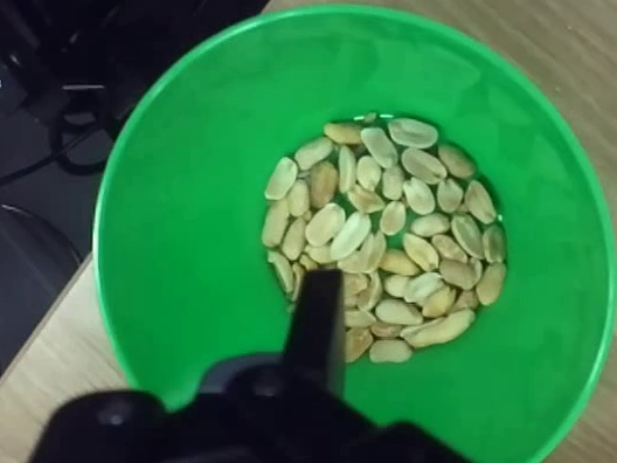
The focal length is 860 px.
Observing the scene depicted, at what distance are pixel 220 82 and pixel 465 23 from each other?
0.093m

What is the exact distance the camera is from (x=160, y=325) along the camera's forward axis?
29.2cm

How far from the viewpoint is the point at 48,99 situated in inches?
13.73

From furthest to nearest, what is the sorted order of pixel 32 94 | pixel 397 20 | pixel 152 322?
pixel 32 94 > pixel 152 322 > pixel 397 20

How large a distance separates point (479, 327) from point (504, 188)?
0.171 ft

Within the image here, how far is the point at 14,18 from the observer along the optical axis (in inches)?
13.97

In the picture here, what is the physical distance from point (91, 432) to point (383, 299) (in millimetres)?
220

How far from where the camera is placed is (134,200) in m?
0.278

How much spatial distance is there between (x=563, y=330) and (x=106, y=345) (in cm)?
19.1

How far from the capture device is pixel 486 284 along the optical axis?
307 millimetres

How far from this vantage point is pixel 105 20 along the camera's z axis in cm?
36.1

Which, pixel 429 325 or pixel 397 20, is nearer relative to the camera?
pixel 397 20

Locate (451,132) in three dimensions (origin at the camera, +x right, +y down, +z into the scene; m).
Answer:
(0.051, -0.035, 0.300)

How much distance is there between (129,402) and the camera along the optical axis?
4.45 inches

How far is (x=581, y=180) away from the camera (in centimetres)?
23.8

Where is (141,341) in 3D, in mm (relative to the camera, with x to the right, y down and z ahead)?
(-52, 35, 286)

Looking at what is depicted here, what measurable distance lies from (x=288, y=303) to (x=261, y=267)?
18 millimetres

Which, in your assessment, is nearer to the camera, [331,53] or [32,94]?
[331,53]

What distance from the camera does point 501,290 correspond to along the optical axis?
30.7 cm

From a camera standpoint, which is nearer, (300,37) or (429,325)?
(300,37)

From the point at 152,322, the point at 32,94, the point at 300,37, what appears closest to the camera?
the point at 300,37

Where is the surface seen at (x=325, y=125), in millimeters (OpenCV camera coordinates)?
(7, -38, 309)

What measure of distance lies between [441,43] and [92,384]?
0.215m
